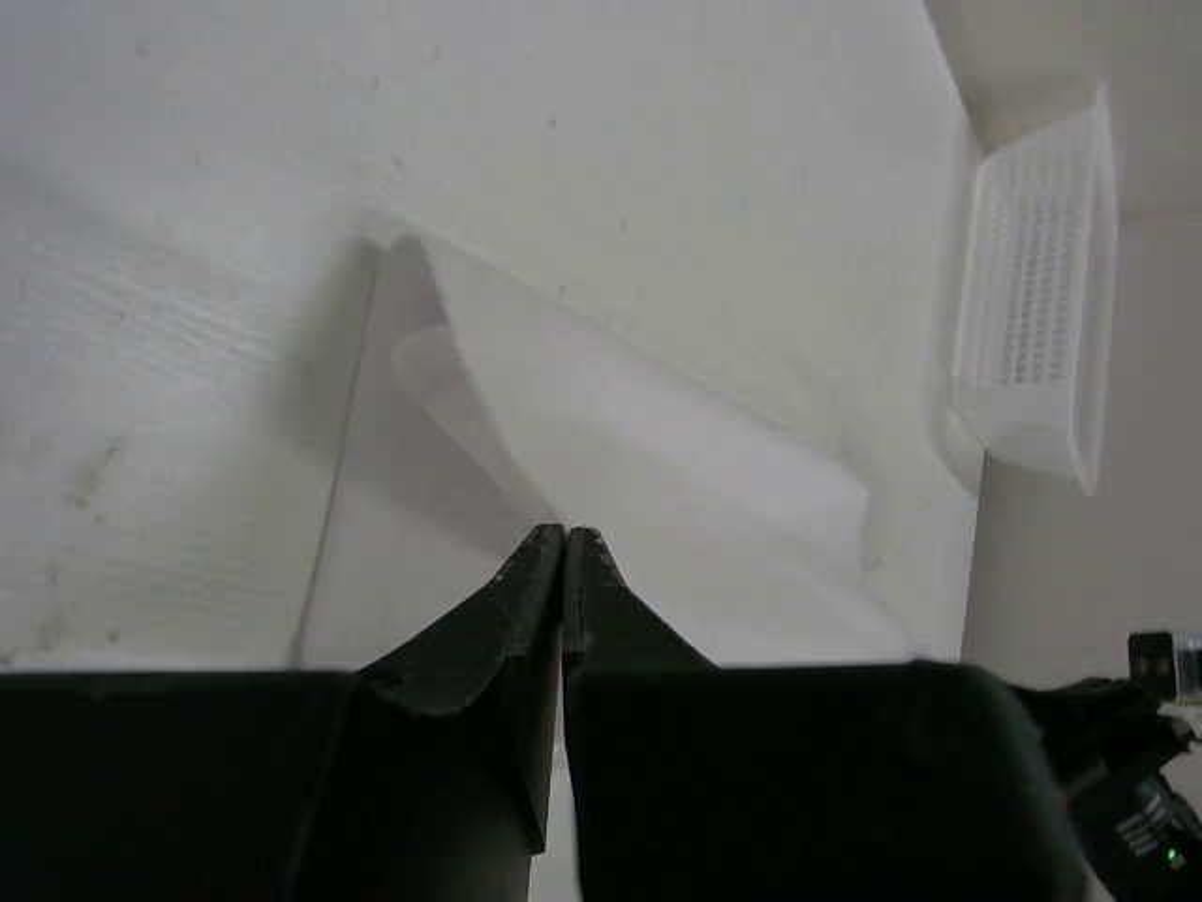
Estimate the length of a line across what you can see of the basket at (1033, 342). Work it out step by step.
Real size ≈ 33.1 cm
Edge pixels: (1023, 465), (1048, 126)
Size in the image = √((1048 − 1023)² + (465 − 126)²) = 340 px
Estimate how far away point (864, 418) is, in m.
0.54
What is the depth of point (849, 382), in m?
0.51
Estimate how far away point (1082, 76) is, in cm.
67.5
